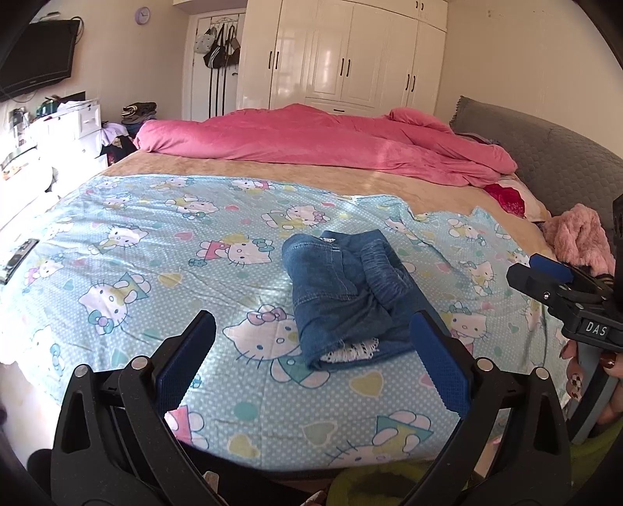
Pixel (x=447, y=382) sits 2.6 inches from the camera.
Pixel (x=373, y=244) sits 12.2 inches from the camera.
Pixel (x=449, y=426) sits 6.9 inches from the camera.
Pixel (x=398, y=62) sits 79.9 inches from the camera.
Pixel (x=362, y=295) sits 9.9 inches from the camera.
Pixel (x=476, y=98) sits 65.9 inches from the camera.
